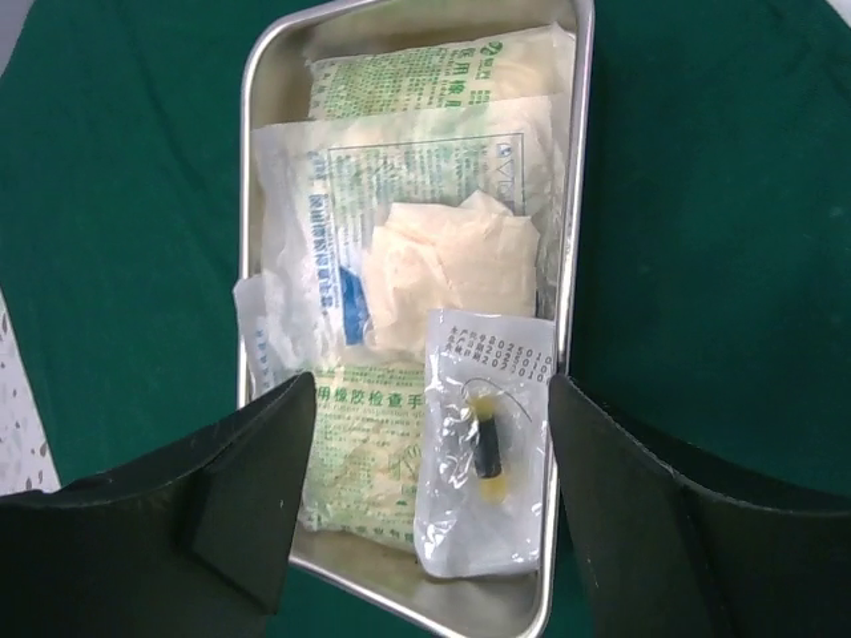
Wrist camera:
How far from the camera would you say the green cloth at <713, 299> is?

17.5 cm

How far from the camera would you say the small white packet at <488, 364> is?

18.1 cm

Can I get the width of the small white packet at <488, 364>?

4.5 cm

